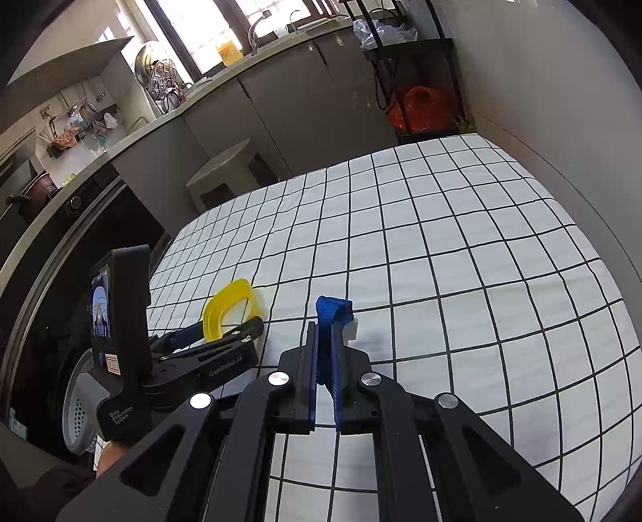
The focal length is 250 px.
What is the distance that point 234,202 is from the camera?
0.448 m

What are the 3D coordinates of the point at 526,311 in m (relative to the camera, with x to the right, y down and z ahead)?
(0.151, 0.027, 0.135)

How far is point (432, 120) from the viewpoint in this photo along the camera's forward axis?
1.779ft

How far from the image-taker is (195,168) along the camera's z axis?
3.114 feet

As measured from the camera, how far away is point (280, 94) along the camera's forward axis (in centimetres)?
81.0

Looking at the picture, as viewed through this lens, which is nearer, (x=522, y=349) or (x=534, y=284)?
(x=522, y=349)

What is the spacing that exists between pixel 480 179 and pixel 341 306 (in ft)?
0.829

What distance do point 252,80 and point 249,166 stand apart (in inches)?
15.90

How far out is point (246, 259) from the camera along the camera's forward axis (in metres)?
0.318

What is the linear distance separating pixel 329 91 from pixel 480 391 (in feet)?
3.439

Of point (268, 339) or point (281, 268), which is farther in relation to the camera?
point (281, 268)

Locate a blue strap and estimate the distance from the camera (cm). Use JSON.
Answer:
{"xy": [333, 307], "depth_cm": 12.6}

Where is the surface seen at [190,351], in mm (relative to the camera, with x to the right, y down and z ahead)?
(-93, 55, 151)

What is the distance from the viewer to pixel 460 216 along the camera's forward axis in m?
0.219

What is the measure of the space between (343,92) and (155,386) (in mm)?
1054

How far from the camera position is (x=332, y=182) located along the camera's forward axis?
0.357 meters

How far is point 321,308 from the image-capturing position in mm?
130

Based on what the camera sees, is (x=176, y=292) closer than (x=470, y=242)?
No
